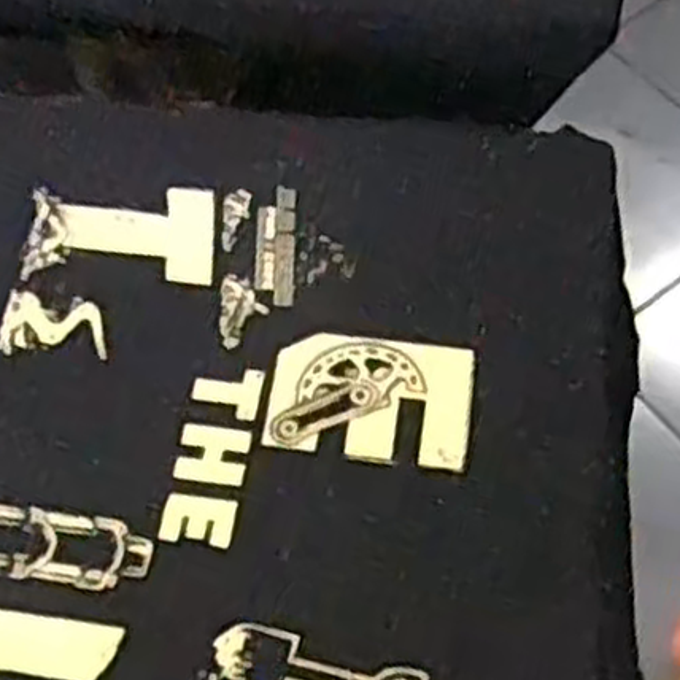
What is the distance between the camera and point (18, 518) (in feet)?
1.71

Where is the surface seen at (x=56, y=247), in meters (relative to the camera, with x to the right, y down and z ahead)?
(-0.149, -0.049, 0.589)

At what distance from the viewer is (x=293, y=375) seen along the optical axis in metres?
0.55

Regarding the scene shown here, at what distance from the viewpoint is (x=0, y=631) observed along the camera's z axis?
1.641ft

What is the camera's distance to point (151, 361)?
566 millimetres

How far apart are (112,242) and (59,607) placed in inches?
7.54

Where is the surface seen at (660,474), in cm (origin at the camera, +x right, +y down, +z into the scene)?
(39.3, 16.3, 142.8)

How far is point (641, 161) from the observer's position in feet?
5.42

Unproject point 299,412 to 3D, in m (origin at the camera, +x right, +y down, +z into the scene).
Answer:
(-0.020, 0.034, 0.545)

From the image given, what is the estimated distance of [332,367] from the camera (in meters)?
0.55

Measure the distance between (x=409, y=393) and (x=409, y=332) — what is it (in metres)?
0.03

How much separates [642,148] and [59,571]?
1.33 metres

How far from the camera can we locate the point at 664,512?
141.8 centimetres

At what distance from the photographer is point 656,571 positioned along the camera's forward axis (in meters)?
1.41

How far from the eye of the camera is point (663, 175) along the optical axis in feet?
5.41
